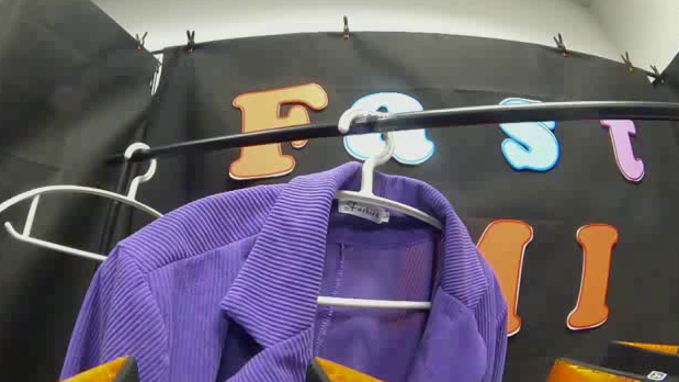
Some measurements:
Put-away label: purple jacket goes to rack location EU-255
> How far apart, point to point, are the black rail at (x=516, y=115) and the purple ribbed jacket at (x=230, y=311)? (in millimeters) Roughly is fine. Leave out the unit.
290
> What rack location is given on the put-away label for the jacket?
EU-255
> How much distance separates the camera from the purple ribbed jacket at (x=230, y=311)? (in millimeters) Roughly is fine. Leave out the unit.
220
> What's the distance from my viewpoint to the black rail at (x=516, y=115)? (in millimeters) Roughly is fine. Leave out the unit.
276
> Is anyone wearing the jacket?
No, nobody is wearing it.
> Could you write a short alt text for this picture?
A purple corduroy-style jacket hangs from a black rail in front of a dark backdrop with colourful cut-out letters.
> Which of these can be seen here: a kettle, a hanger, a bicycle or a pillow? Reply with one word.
Hanger
